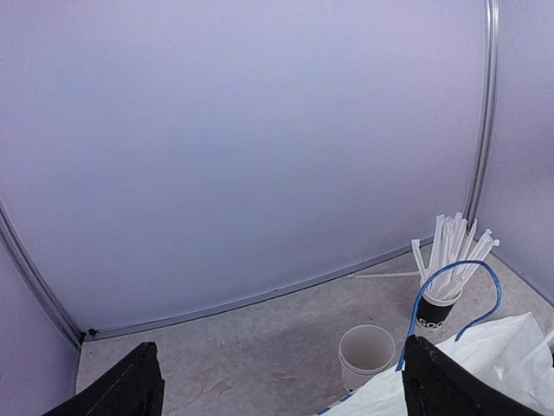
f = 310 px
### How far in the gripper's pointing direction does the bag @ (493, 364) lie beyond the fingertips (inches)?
4

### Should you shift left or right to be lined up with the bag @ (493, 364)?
right

